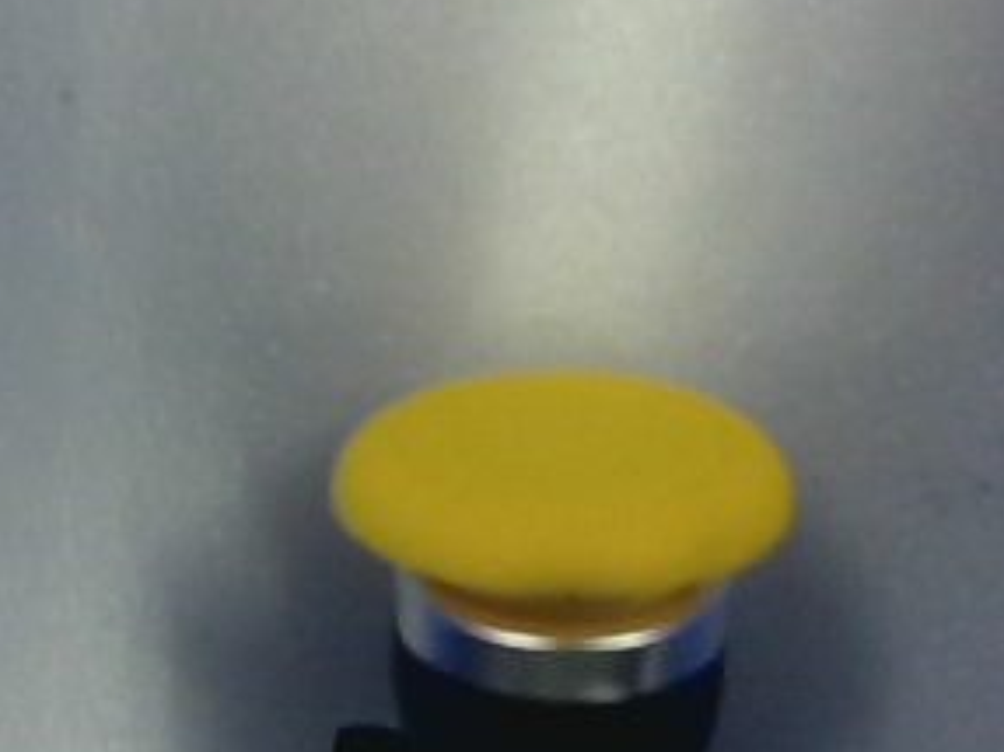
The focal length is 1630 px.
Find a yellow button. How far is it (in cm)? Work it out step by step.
Location: (515, 484)
Edge pixels: (334, 486), (788, 486)
Size in pixels = 788 - 334 = 454 px
True size ≈ 4.0 cm
Distance = focal length * true size / size in pixels = 1630 * 4.0 / 454 = 14.4 cm
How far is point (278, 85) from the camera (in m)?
0.153
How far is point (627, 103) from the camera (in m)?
0.152
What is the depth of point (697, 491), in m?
0.138
